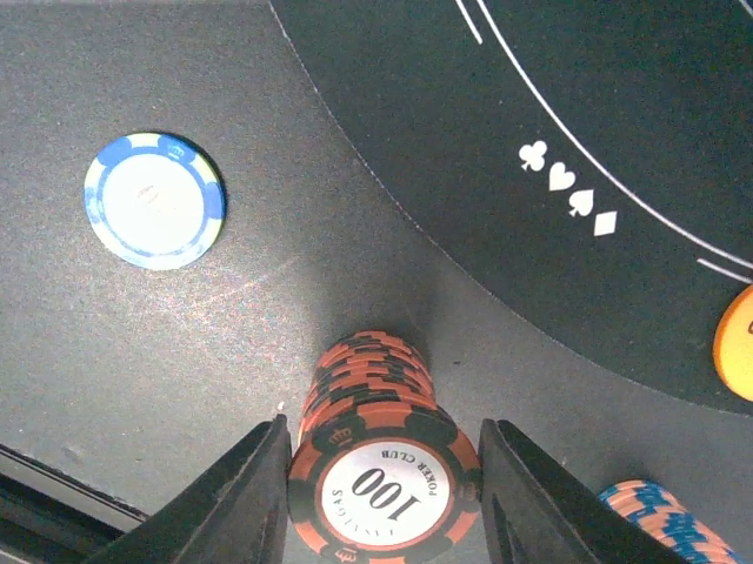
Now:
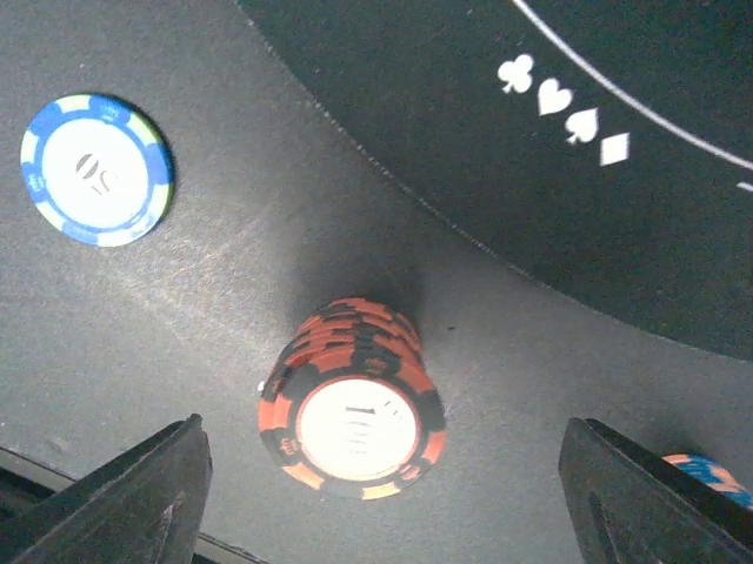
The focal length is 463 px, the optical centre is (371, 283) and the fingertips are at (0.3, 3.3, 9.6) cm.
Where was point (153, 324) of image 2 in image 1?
[186, 343]
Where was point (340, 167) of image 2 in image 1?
[377, 217]
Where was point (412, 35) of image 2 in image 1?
[451, 116]
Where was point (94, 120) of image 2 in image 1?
[161, 156]
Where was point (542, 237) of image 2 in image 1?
[540, 290]
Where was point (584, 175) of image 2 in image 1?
[579, 242]
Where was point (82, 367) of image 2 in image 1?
[111, 378]
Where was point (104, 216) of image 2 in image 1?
[156, 242]
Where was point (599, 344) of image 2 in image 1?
[579, 383]
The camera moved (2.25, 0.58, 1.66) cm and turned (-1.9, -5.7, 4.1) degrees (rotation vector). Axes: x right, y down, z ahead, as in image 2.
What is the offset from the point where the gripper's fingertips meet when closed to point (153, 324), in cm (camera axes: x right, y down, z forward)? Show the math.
Same point in image 1: (186, 343)
Lens distortion: small
Without the rotation = (186, 343) rotated by (1.9, 5.7, -4.1) degrees = (242, 337)
Shift in x = 242 - 153 = 89 px
Pixels from centre = 242 - 371 = -129 px
Depth = (focal length * move right - pixels from centre * move ahead) / shift = (463 * 2.25 - (-129) * 1.66) / 89 = (1041.75 - (-214.14)) / 89 = 1255.89 / 89 = 14.1 cm
Right of the camera = (x - centre x) * depth / focal length = (153 - 371) * 14.1 / 463 = -6.6 cm
Down from the camera = (y - centre y) * depth / focal length = (324 - 283) * 14.1 / 463 = 1.2 cm
From the fingertips = (right, down, depth) - fingertips = (-6.6, 1.2, 14.1) - (0.3, 3.3, 9.6) = (-6.9, -2.1, 4.5) cm
Between the fingers? no
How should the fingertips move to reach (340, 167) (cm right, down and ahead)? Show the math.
Same point in image 1: (377, 217)
Lens distortion: small
Without the rotation = (377, 217) rotated by (1.9, 5.7, -4.1) degrees = (418, 199)
Shift in x = 418 - 340 = 78 px
Pixels from centre = 418 - 371 = 47 px
Depth = (focal length * move right - pixels from centre * move ahead) / shift = (463 * 2.25 - 47 * 1.66) / 78 = (1041.75 - 78.02) / 78 = 963.73 / 78 = 12.4 cm
Right of the camera = (x - centre x) * depth / focal length = (340 - 371) * 12.4 / 463 = -0.8 cm
Down from the camera = (y - centre y) * depth / focal length = (167 - 283) * 12.4 / 463 = -3.1 cm
From the fingertips = (right, down, depth) - fingertips = (-0.8, -3.1, 12.4) - (0.3, 3.3, 9.6) = (-1.1, -6.4, 2.8) cm
Between the fingers? no
